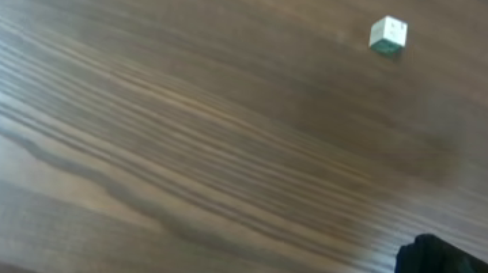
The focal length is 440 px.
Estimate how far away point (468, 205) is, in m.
0.513
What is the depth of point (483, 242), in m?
0.505
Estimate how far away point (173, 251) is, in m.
0.417
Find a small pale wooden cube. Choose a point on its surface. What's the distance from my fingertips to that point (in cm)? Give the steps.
Where the fingertips would meet: pixel (194, 258), depth ≈ 9.5 cm
Small pale wooden cube: pixel (389, 31), depth ≈ 51.1 cm
Ahead = object depth - fingertip depth = 51.1 - 9.5 = 41.6 cm
Right of the fingertips ≈ 22.2 cm
Down from the fingertips ≈ -11.6 cm
Distance = √(ahead² + right² + down²) = √(41.6² + 22.2² + (-11.6)²) = 48.6 cm
